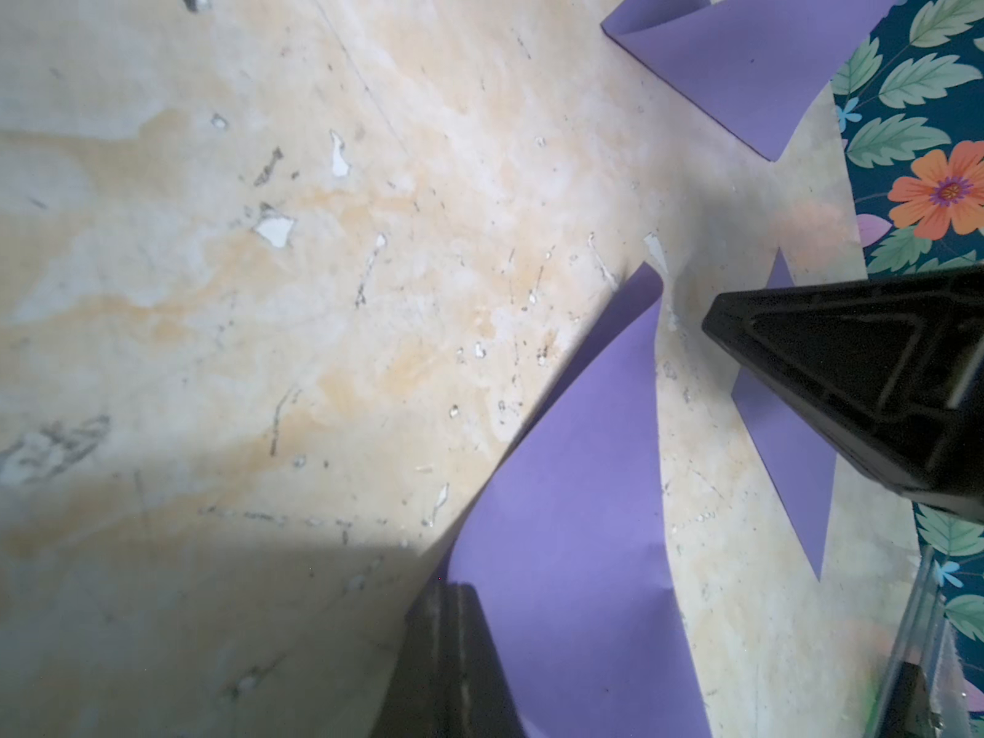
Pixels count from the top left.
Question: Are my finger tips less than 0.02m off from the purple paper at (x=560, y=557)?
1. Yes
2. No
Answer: 2

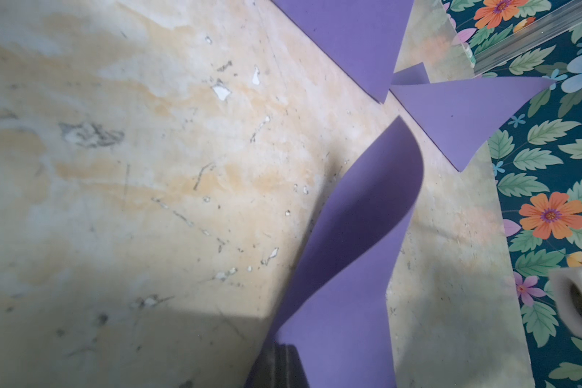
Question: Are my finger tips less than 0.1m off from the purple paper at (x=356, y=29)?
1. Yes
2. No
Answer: 2

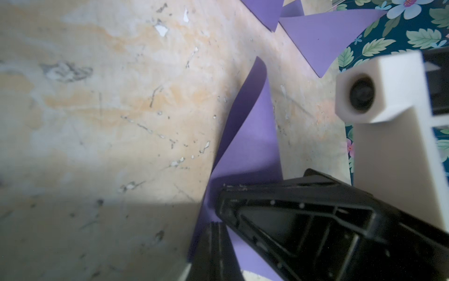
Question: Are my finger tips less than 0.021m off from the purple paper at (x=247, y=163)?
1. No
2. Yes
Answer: 1

